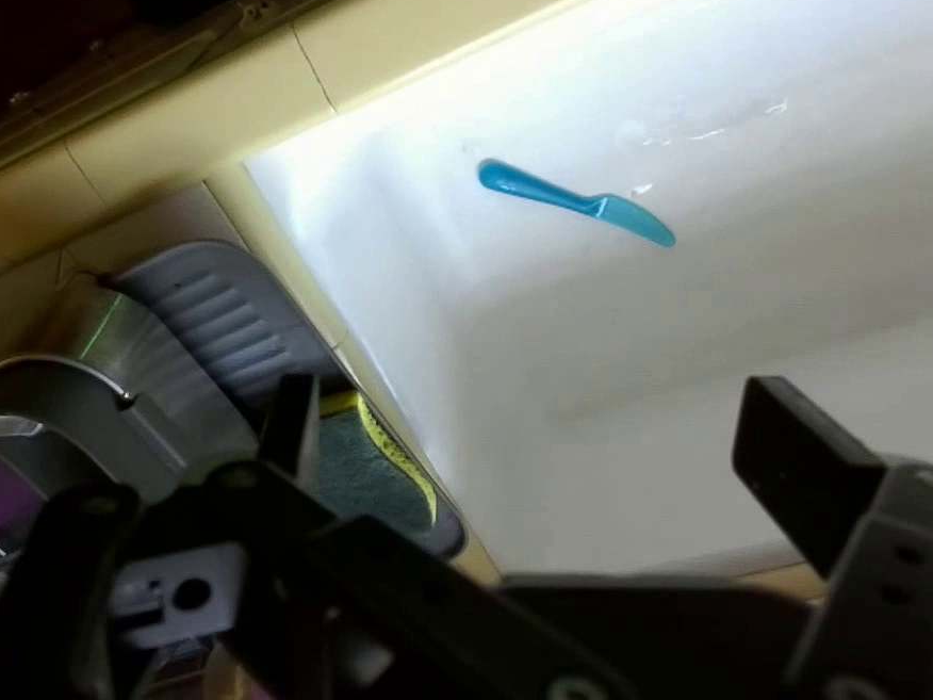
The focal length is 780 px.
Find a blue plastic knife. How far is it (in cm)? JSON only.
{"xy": [578, 202], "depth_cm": 63.2}
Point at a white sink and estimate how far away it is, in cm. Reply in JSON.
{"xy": [754, 328], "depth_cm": 68.7}
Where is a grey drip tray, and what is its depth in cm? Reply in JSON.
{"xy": [211, 321], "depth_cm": 46.4}
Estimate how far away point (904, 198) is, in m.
0.61
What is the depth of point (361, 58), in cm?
40.2
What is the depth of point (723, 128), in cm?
59.1
